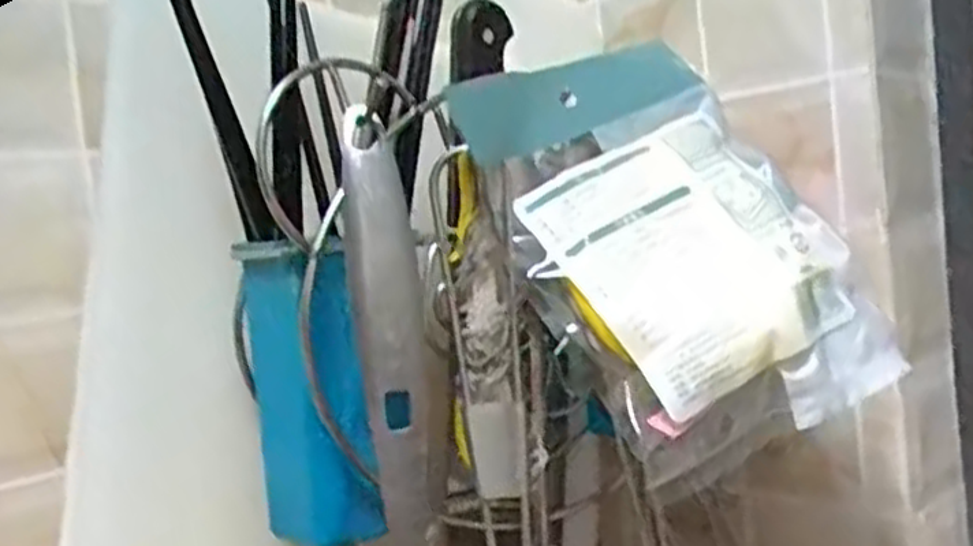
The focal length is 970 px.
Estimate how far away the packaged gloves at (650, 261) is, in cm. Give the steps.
Opposite edges: (593, 55), (806, 429)
True size ≈ 17.5 cm
Size in pixels = sqrt((806 - 593)^2 + (429 - 55)^2) = 430 px
Depth = focal length * true size / size in pixels = 970 * 17.5 / 430 = 39.5 cm
